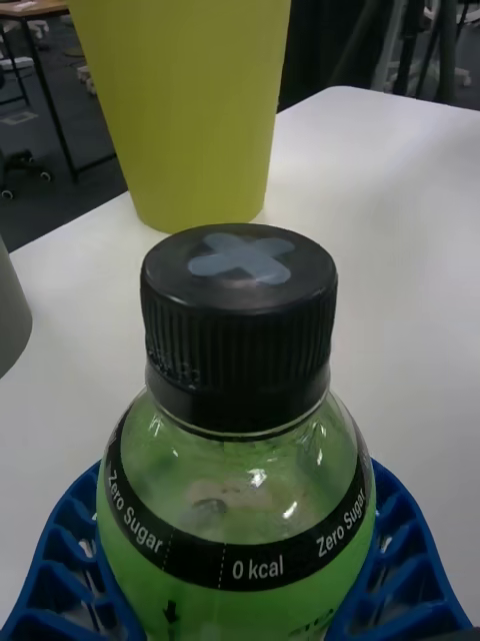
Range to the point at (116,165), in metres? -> It's about 2.237 m away.
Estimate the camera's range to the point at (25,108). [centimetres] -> About 299.6 cm.
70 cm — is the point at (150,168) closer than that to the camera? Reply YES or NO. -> YES.
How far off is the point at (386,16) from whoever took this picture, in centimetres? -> Estimated at 156.9 cm.
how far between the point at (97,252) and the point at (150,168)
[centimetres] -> Best guess: 10.4 cm.
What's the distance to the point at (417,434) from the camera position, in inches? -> 10.4 in, roughly.
